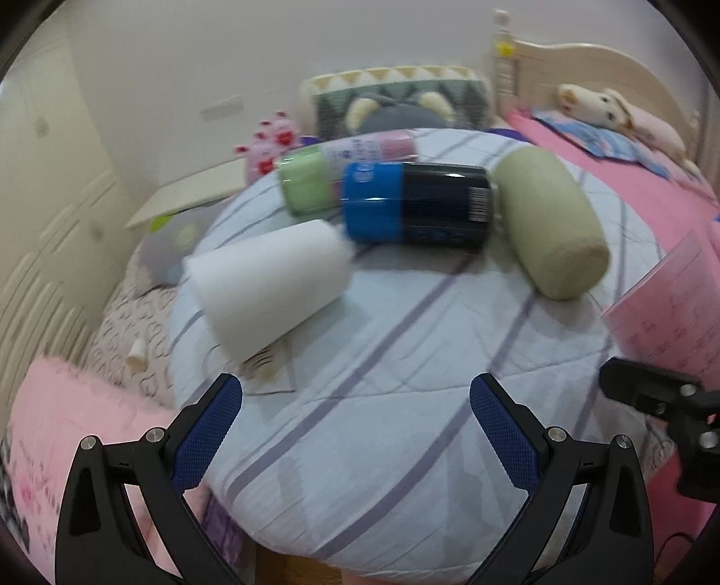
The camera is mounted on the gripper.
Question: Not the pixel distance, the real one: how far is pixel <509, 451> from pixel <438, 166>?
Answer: Roughly 18.0 cm

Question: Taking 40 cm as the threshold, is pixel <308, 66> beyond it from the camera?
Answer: Yep

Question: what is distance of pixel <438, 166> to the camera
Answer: Roughly 17.7 cm

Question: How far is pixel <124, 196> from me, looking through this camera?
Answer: Roughly 129.5 cm

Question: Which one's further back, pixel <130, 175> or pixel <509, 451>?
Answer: Pixel <130, 175>

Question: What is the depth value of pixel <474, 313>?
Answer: Roughly 16.4 cm

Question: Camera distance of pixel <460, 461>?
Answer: Roughly 11.0 cm

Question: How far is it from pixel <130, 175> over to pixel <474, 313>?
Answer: Roughly 203.8 cm

